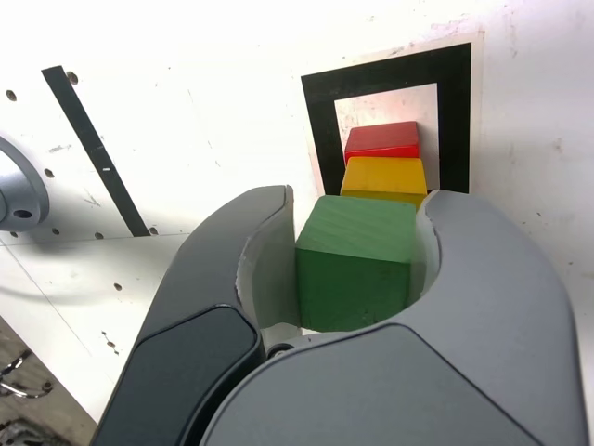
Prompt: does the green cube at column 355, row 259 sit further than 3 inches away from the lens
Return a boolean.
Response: True

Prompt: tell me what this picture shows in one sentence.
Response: a grey gripper has its fingers around a green cube, with a yellow cube and a red cube lined up beyond it near a black square outline on a white surface.

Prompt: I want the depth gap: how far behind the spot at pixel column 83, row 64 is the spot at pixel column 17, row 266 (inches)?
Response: 6

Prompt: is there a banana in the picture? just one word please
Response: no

